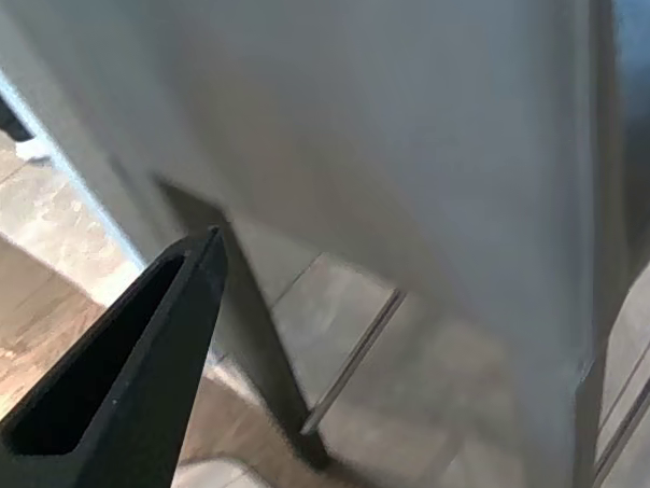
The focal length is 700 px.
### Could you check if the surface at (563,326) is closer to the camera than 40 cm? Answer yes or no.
Yes

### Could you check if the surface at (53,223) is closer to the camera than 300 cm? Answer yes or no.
Yes

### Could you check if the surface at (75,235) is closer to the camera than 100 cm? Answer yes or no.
No

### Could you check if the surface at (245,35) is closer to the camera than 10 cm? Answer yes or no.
No

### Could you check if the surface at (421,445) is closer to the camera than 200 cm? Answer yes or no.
Yes

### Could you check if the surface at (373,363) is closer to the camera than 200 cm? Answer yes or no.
Yes

